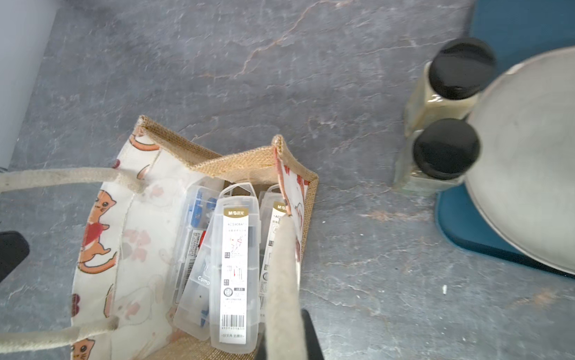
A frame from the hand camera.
Q: So how far away from us is the spot at pixel [122, 208] in this picture (millimetres)?
A: 198 mm
Q: how far the spot at pixel [61, 159] from the spot at pixel [164, 95]
Use millimetres.
A: 233 mm
Q: For this image, determine the depth of the spot at pixel [493, 339]. Use millimetres.
A: 229 mm
Q: Distance of the spot at pixel [166, 36] from camera < 900 mm?
A: yes
Q: Estimate the true distance between the spot at pixel [166, 36] and the spot at pixel [31, 226]. Use millimetres.
A: 399 mm
Q: nearer the camera? the spot at pixel [301, 125] or the spot at pixel [31, 226]
A: the spot at pixel [301, 125]
